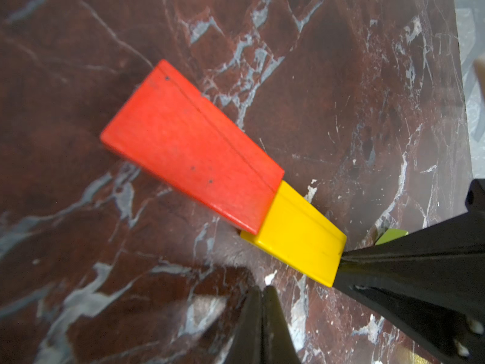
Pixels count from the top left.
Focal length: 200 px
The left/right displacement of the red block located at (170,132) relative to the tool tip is 2.9 centimeters to the left.
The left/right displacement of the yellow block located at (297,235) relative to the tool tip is 1.6 centimeters to the right.
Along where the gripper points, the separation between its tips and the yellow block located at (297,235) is 1.3 centimeters.
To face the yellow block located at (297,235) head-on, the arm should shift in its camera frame up.
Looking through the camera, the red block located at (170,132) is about 6.4 centimeters away.
